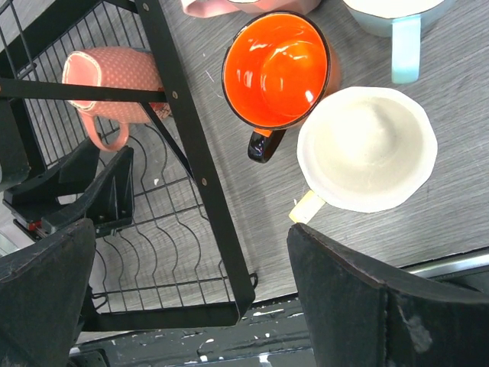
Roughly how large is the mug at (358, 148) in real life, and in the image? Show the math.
True span ~ 8.2 cm
Edges: (349, 88), (368, 212)
Apparent span = sqrt((368 - 349)**2 + (212 - 88)**2) = 125 px
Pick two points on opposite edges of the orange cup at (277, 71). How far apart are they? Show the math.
True span ~ 8.7 cm
Edges: (236, 113), (319, 29)
Apparent span = sqrt((319 - 236)**2 + (113 - 29)**2) = 118 px
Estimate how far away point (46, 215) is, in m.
0.346
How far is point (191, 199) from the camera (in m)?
0.397
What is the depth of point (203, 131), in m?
0.368
